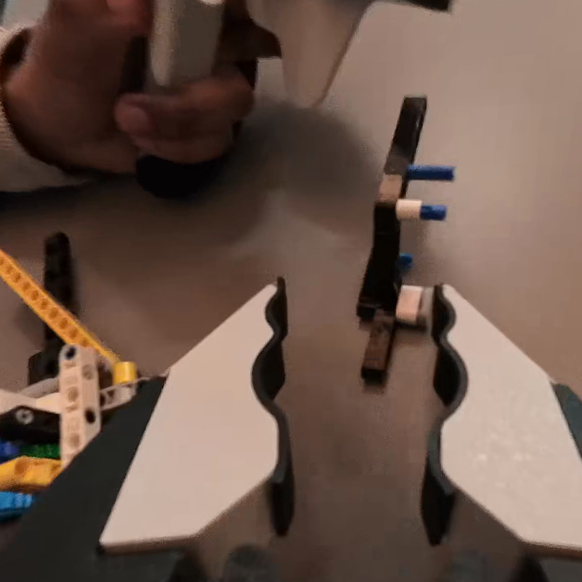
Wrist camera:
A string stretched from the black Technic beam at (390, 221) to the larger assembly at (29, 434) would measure 0.133 meters.
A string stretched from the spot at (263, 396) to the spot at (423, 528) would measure 0.081 meters.
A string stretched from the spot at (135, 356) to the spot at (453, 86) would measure 0.196 meters.
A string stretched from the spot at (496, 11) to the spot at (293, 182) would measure 0.139 meters.
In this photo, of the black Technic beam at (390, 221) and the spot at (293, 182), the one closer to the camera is the black Technic beam at (390, 221).
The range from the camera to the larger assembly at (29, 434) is 0.144 meters.
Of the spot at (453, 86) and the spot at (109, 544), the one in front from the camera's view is the spot at (109, 544).
